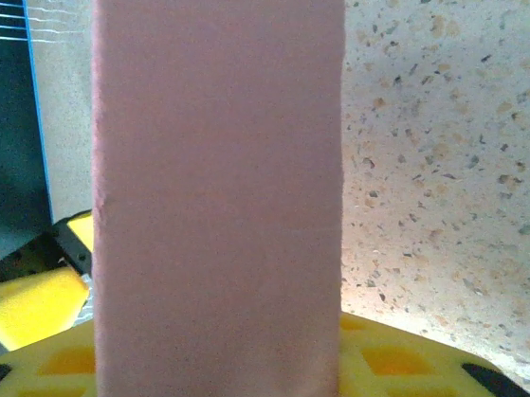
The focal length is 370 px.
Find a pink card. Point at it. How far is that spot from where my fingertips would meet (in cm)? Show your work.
Where the fingertips would meet: pixel (233, 325), depth ~ 9.3 cm
Pink card: pixel (219, 51), depth ~ 5.7 cm
Ahead = object depth - fingertip depth = 5.7 - 9.3 = -3.6 cm
Right of the fingertips ~ -0.3 cm
Down from the fingertips ~ -5.6 cm
Distance = sqrt(ahead**2 + right**2 + down**2) = sqrt((-3.6)**2 + (-0.3)**2 + (-5.6)**2) = 6.7 cm
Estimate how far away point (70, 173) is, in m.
0.48
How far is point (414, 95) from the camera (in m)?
0.11
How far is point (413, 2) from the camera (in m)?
0.10
